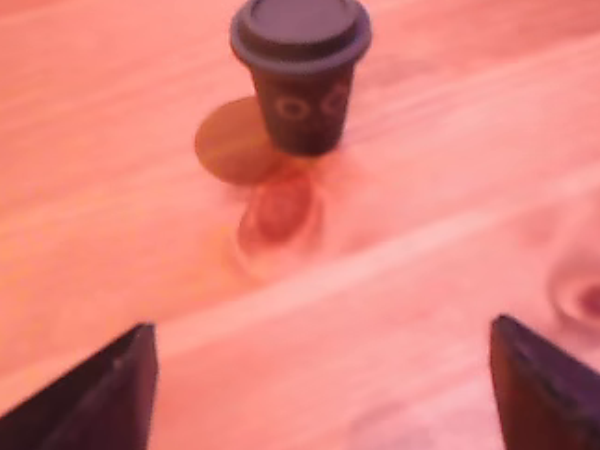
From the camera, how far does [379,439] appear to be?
183 millimetres

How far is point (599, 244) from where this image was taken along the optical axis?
213 mm

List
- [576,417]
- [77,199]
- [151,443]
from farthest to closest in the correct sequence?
[77,199] > [151,443] > [576,417]

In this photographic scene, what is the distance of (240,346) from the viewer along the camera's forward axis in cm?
19.9

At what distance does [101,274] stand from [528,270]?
0.107 m

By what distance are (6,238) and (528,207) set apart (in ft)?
0.451

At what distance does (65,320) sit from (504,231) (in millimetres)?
112

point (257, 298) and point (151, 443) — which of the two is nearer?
point (151, 443)

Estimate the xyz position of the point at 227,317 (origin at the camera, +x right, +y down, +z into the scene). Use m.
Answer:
(-0.017, 0.022, 0.204)

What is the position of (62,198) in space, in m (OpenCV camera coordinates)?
(-0.065, -0.007, 0.230)

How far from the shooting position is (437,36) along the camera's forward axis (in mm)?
268

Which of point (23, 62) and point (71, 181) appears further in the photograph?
point (23, 62)

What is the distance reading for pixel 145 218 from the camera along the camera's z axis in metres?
0.224

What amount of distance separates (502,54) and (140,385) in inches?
7.18

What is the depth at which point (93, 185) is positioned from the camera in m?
0.233

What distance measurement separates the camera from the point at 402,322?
201 mm

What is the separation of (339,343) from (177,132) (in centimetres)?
8.4

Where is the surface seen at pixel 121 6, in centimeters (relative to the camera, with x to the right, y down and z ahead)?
(-6.2, -7.5, 28.4)

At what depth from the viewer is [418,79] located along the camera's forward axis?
25.5 centimetres

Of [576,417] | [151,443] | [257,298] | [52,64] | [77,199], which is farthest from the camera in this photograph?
[52,64]

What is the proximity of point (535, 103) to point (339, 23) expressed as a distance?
7.2cm

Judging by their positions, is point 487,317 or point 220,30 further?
point 220,30

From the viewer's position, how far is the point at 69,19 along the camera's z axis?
0.280 meters
